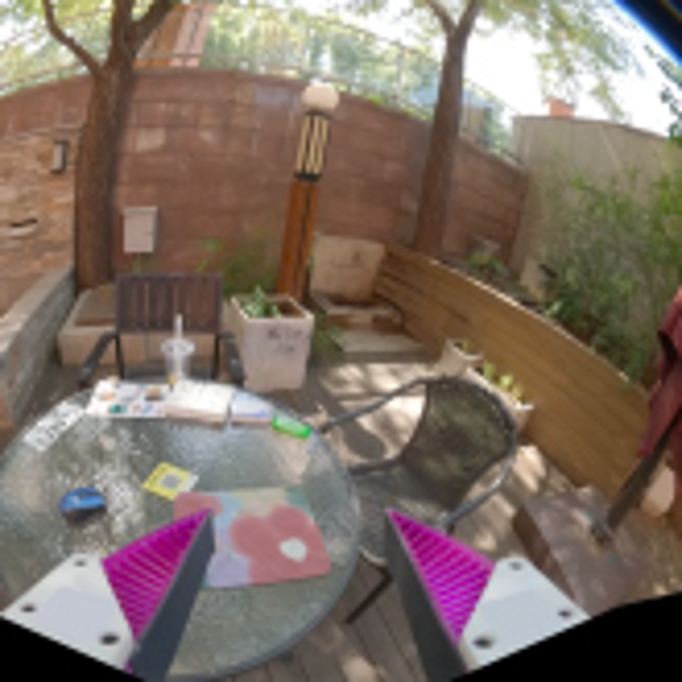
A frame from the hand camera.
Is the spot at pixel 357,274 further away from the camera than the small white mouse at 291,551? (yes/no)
Yes
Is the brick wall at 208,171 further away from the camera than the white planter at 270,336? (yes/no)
Yes
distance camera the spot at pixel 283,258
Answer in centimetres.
Approx. 258.9 cm
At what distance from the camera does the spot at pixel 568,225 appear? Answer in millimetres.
Approx. 3962 mm
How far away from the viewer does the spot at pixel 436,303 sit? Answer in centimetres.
Approx. 338.1 cm
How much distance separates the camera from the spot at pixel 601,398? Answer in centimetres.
Approx. 188.6 cm
